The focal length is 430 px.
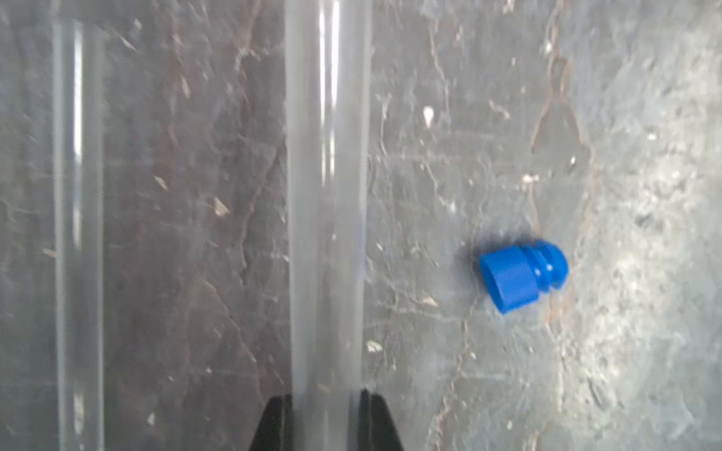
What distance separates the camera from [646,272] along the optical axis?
13.0cm

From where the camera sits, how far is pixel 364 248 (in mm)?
137

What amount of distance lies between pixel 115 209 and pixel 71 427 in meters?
0.080

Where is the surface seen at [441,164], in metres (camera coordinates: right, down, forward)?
(0.024, -0.018, 0.134)

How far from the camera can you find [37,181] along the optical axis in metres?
0.152

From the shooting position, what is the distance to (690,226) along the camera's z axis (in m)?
0.127

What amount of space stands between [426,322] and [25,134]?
0.161 meters

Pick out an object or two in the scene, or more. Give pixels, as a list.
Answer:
- gripped test tube [328, 158]

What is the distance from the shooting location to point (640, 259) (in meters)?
0.130

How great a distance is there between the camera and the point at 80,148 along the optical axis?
0.486 feet

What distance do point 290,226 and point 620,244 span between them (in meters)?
0.097

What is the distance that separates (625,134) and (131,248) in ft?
0.537

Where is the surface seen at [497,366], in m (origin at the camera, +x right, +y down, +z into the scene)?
(0.040, 0.039, 0.137)

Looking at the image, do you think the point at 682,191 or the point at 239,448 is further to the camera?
the point at 239,448

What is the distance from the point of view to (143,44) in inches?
5.58

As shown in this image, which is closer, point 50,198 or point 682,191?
point 682,191

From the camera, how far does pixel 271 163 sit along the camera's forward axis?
140 mm
